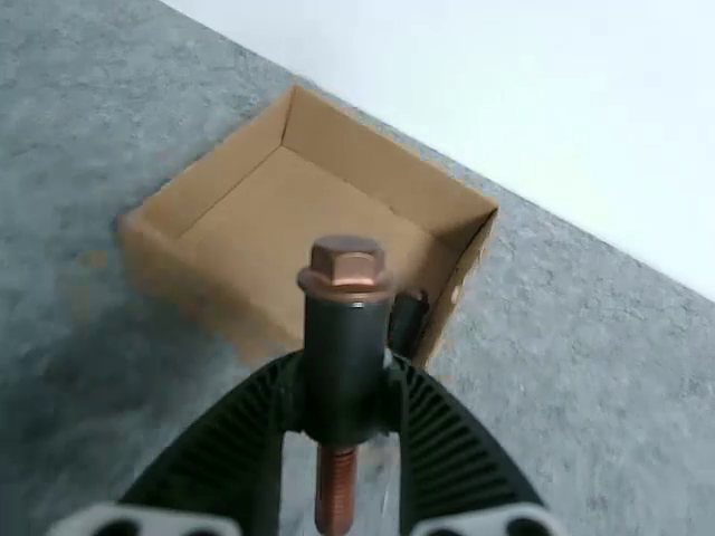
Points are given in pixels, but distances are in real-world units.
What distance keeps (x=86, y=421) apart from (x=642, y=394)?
0.317m

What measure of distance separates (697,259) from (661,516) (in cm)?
20.2

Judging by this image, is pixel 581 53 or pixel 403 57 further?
pixel 403 57

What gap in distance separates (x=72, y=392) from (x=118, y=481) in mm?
47

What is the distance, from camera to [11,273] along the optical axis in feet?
0.825

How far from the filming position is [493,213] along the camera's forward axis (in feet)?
1.052

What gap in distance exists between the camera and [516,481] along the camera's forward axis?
84mm

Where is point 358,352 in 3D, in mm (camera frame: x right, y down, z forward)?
(-3, 18, 109)

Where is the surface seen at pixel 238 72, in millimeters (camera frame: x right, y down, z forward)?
(-104, -155, 399)

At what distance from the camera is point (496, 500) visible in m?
0.081

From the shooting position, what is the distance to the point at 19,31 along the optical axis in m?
0.355

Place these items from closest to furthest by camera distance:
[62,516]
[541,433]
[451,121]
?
[62,516] < [541,433] < [451,121]

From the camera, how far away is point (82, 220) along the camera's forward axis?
28.1 cm

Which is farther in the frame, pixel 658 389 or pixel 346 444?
pixel 658 389

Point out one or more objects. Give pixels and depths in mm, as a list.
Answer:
- box (222,178): 297 mm
- copper bolt (348,262): 105 mm
- black sleeve (339,345): 107 mm

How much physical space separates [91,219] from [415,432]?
0.835ft

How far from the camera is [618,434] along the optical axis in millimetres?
301

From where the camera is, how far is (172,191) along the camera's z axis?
0.825 feet
